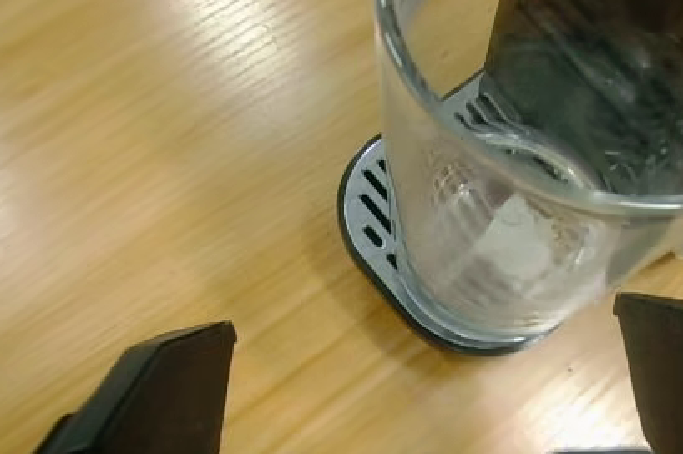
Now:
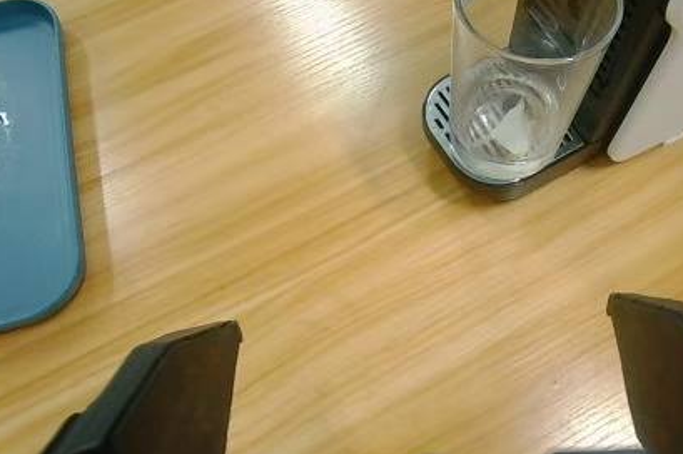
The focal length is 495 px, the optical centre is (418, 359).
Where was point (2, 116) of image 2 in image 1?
out of view
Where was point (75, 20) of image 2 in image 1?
out of view
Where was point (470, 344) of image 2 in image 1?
out of view
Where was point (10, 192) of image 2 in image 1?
out of view
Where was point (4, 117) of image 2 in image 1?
out of view
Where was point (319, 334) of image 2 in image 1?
out of view
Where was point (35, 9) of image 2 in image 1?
out of view
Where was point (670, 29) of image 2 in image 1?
out of view
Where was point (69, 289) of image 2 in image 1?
out of view
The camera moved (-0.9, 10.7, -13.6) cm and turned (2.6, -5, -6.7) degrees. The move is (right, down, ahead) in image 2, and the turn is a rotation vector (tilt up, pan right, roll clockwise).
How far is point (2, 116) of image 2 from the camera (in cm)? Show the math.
Same point in image 1: out of view, so can't triangulate
Estimated depth: about 30.7 cm
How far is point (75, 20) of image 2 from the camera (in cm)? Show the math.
Same point in image 1: out of view, so can't triangulate
Estimated depth: about 33.4 cm
